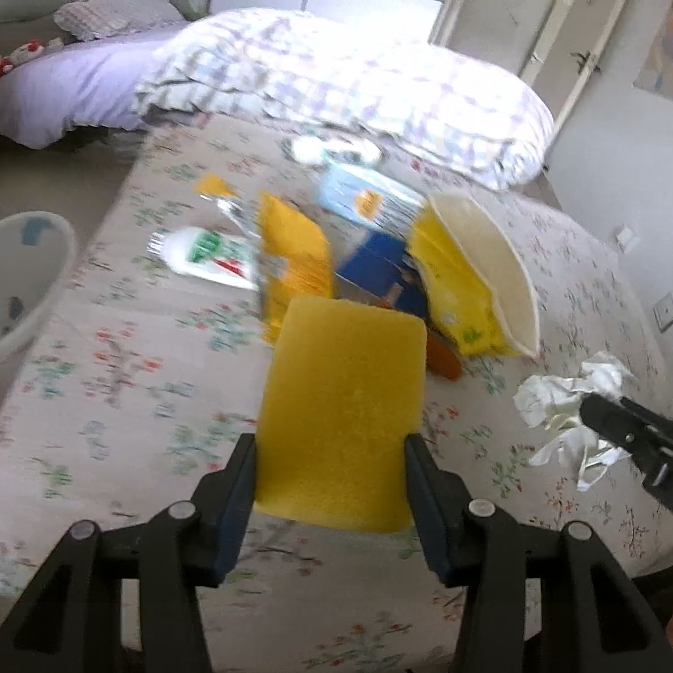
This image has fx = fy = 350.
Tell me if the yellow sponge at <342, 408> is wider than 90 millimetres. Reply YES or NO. NO.
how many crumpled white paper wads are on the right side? just one
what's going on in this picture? a black gripper is holding a yellow sponge-like block over a floral-patterned surface scattered with tubes, packets and crumpled paper, with bedding in the background.
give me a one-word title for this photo clutter
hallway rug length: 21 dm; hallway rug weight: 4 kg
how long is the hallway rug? the hallway rug is 21 dm long.
